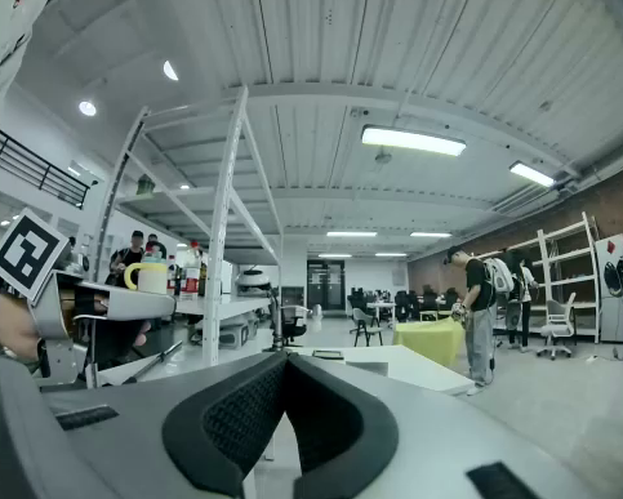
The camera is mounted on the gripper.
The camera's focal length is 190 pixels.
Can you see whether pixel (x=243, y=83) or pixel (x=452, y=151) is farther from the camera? pixel (x=452, y=151)
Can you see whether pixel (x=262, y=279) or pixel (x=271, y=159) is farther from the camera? pixel (x=271, y=159)
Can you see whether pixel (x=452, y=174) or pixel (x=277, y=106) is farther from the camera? pixel (x=452, y=174)
